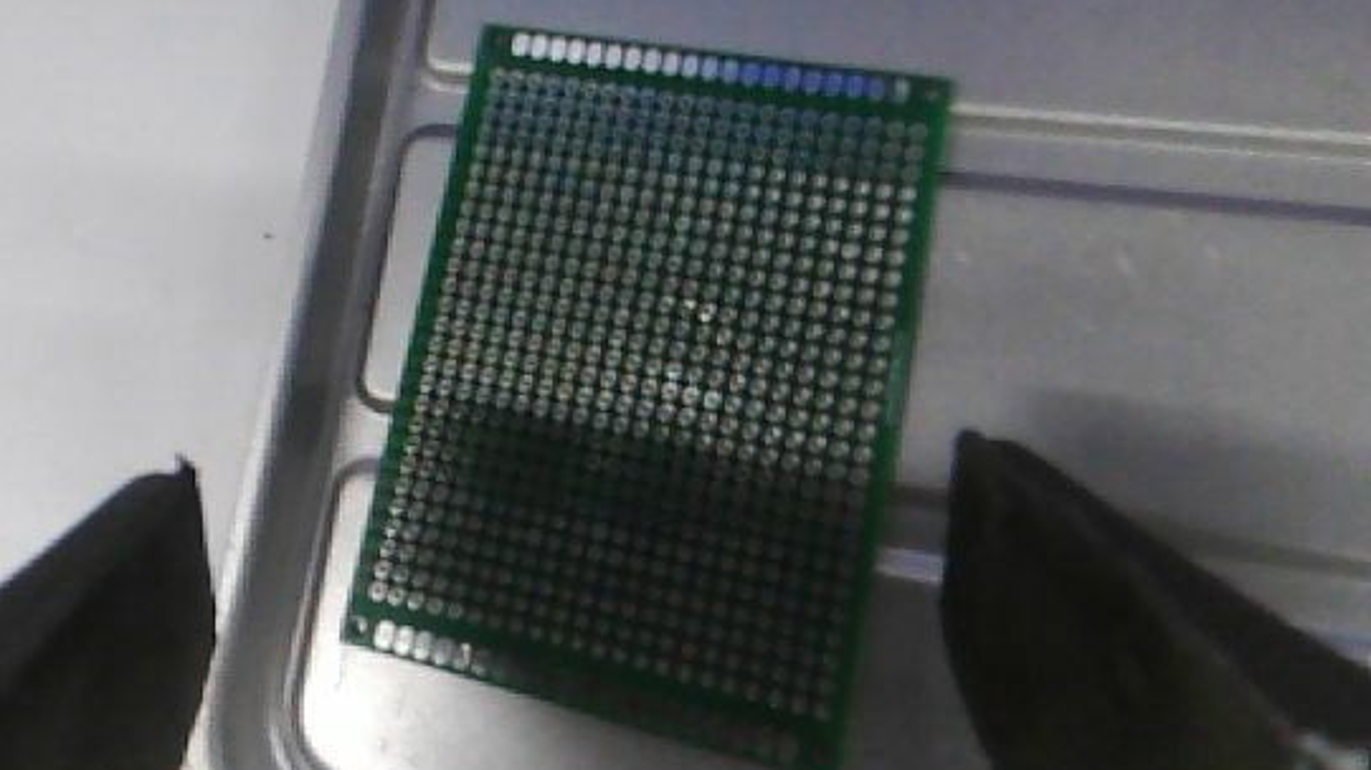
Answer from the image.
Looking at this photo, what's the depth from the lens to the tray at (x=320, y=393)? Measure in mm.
161 millimeters

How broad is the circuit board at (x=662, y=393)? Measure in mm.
61 millimeters

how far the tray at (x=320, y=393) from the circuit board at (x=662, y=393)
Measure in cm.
4.5 centimeters

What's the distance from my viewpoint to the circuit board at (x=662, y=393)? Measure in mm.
151 millimeters

